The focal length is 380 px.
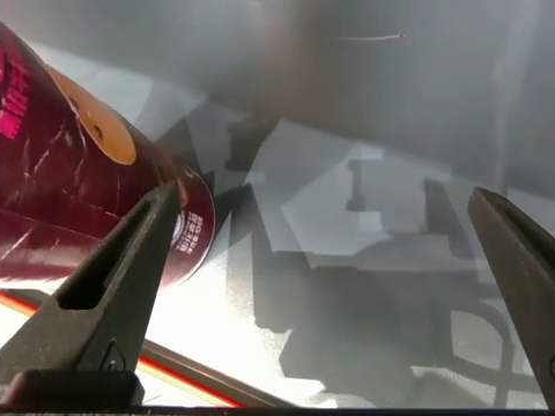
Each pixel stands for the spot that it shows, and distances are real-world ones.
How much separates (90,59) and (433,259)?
0.723ft

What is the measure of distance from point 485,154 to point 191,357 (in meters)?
0.16

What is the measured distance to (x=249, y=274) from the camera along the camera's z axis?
174mm

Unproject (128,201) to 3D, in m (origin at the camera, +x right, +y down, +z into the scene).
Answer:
(-0.045, -0.002, 0.117)

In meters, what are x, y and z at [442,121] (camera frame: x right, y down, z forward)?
(0.080, -0.042, 0.177)

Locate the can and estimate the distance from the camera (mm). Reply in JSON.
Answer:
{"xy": [59, 173], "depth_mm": 96}

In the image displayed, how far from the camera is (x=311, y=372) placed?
157 millimetres

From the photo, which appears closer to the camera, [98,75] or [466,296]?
[466,296]

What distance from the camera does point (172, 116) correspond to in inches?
8.09

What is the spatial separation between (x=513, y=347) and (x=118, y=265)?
0.15 meters

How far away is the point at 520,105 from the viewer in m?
0.17

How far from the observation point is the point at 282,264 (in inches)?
6.80

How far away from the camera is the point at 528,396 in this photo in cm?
14.0

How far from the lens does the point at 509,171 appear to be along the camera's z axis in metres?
0.17

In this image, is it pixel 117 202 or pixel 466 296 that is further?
pixel 466 296

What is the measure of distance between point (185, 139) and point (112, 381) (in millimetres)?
153

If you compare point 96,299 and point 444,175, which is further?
point 444,175

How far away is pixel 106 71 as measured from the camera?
0.22m
